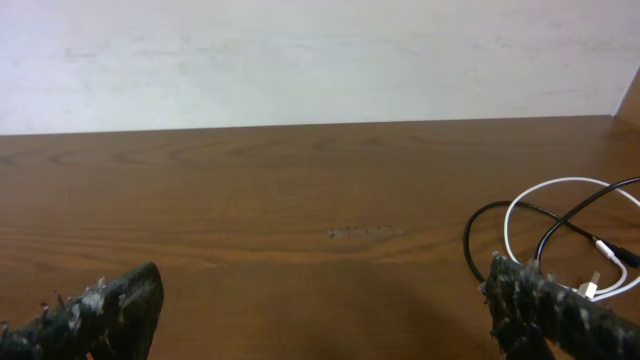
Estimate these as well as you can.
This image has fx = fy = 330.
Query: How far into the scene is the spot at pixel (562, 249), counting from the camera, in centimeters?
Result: 32
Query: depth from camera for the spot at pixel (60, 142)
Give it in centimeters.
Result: 59
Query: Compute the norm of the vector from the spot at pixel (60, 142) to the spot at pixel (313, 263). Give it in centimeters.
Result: 55
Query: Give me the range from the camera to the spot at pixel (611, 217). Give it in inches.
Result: 14
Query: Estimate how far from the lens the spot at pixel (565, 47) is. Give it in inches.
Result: 21
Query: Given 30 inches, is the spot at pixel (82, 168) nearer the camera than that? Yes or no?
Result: Yes.
